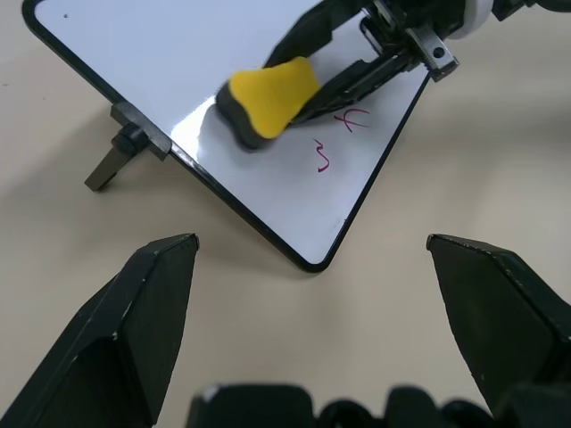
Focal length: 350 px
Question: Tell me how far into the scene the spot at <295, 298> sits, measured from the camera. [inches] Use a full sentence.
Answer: The estimated depth of the spot at <295, 298> from the camera is 7.5 inches.

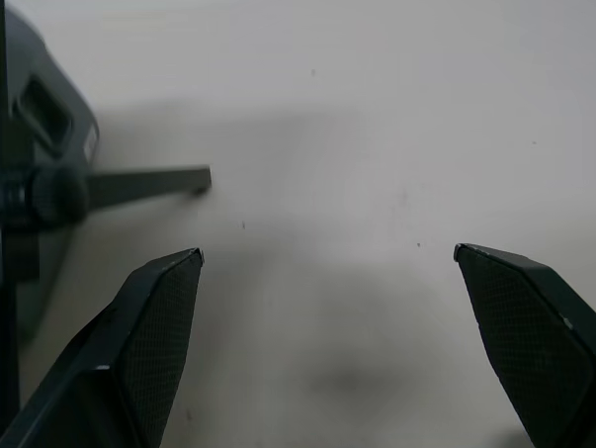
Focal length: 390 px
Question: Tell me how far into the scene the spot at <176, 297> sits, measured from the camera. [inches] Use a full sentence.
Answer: The estimated depth of the spot at <176, 297> from the camera is 3.2 inches.

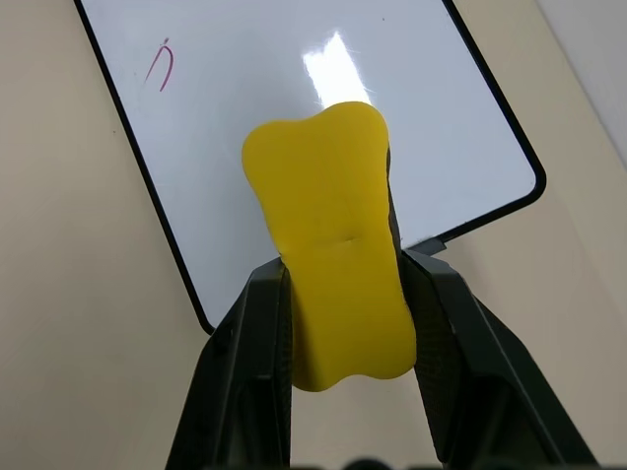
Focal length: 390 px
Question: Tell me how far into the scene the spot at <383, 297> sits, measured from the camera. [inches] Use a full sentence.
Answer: The estimated depth of the spot at <383, 297> from the camera is 3.3 inches.

